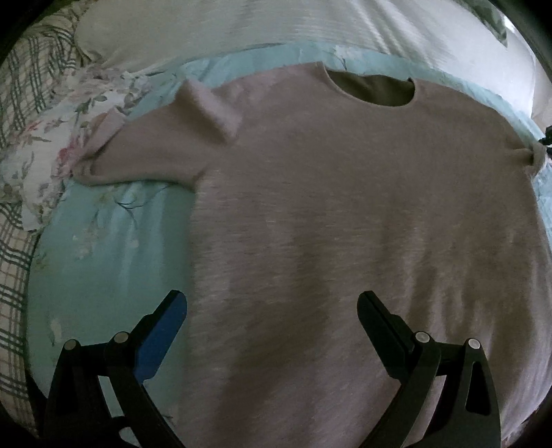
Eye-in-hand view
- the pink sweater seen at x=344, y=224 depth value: 168 millimetres
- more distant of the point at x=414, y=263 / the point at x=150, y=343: The point at x=414, y=263
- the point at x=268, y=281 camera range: 154 millimetres
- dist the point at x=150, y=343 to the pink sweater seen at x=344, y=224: 156 millimetres
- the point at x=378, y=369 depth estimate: 114 millimetres
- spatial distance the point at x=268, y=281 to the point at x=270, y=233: 39 millimetres
